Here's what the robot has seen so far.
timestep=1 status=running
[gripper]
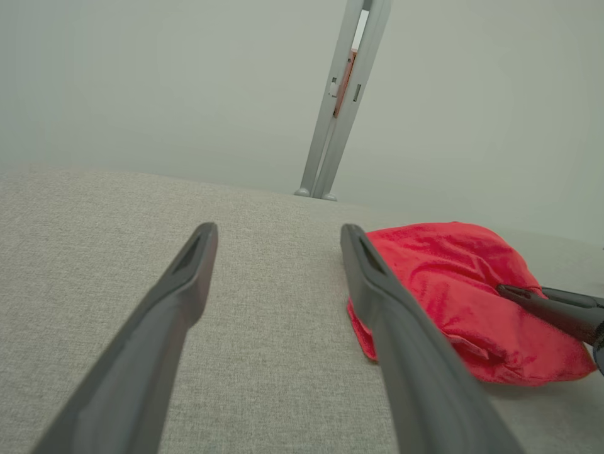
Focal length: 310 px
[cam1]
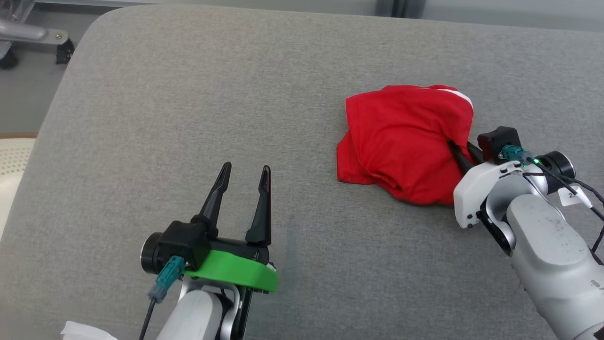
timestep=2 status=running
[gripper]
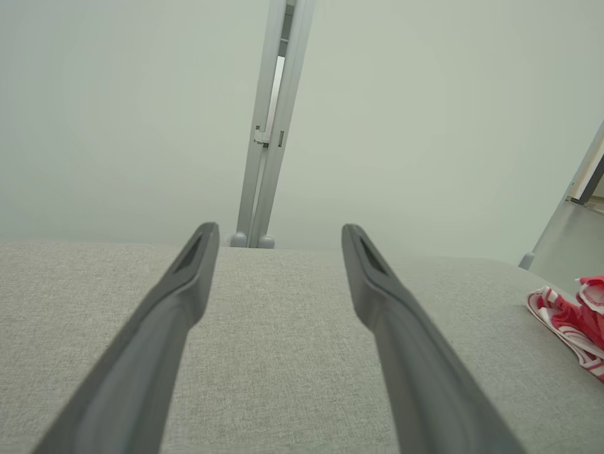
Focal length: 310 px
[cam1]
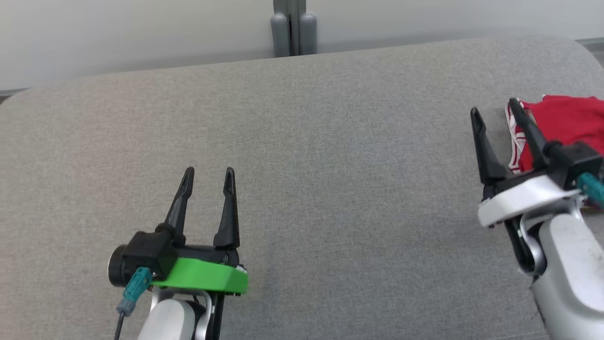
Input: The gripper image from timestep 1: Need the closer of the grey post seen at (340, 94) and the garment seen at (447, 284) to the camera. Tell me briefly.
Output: I'd say the garment.
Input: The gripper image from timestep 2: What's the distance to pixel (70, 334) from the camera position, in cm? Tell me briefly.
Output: Roughly 24 centimeters from the viewpoint.
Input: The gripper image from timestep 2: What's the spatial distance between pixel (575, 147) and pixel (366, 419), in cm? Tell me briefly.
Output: Close to 111 centimeters.
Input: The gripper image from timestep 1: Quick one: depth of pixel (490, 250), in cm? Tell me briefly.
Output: The depth is 31 centimeters.
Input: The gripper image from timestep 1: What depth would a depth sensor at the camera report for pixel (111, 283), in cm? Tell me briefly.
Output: About 23 centimeters from the camera.
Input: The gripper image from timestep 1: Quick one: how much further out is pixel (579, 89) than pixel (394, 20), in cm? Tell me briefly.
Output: By about 13 centimeters.
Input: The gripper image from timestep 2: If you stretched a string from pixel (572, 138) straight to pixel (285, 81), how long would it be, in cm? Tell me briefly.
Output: They're about 88 centimeters apart.
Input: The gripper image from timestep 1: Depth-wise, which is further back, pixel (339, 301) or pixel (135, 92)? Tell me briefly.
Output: Pixel (135, 92) is farther.
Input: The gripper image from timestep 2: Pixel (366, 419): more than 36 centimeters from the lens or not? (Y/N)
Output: N.
